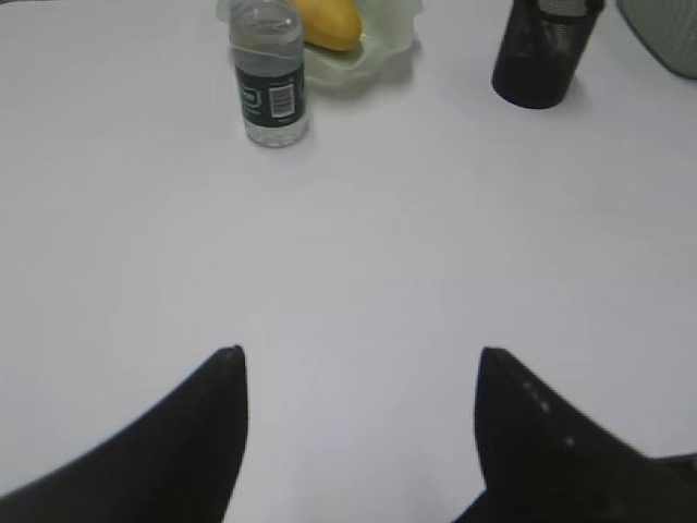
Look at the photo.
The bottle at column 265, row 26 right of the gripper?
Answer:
no
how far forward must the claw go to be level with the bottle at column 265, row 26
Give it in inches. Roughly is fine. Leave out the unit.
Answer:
13
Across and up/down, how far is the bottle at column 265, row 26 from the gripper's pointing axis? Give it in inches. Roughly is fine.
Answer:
3 left; 3 up
